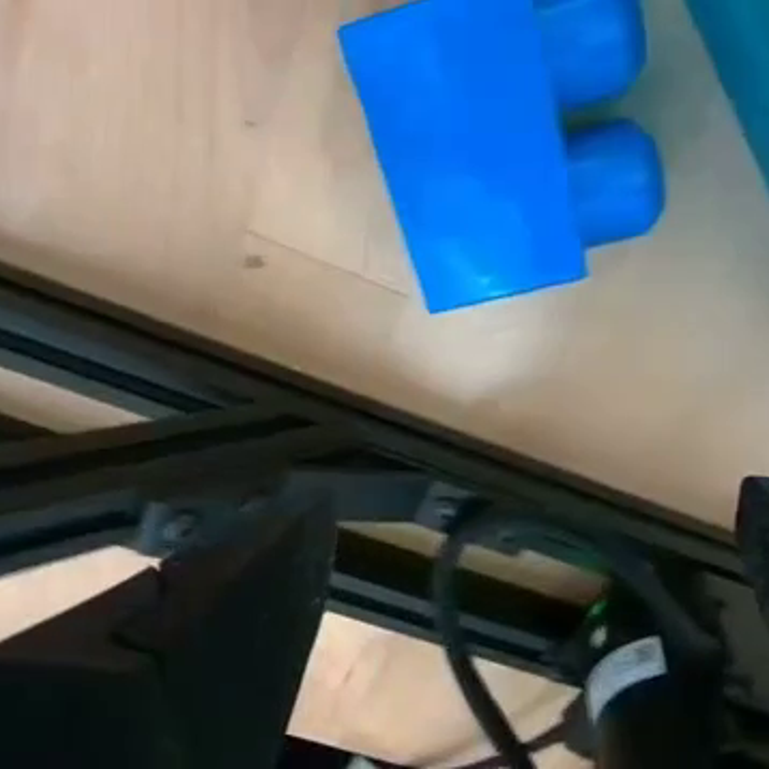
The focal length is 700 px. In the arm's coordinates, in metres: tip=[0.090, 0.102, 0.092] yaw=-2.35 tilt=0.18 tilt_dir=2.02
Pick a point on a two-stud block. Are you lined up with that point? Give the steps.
Two-stud block: at (497, 147)
Where the gripper would land: (527, 272)
Error right in the image ≈ -0.009 m
Error up in the image ≈ 0.039 m
Image right, in the arm's axes = (cos(yaw), sin(yaw)) = (cos(-2.35), sin(-2.35)) = (-0.703, -0.711)
Image up, in the arm's axes = (-sin(yaw), cos(yaw)) = (0.711, -0.703)
Move = error right × image right + error up × image up = -0.009 × (-0.703, -0.711) + 0.039 × (0.711, -0.703) = (0.034, -0.021) m
Target = tip + move = (0.090, 0.102) + (0.034, -0.021) = (0.124, 0.081) m
Length of the move = √(0.034² + (-0.021)²) = 0.040 m
Lined up (within 0.02 m)? 0.040 ≥ 0.02, so no
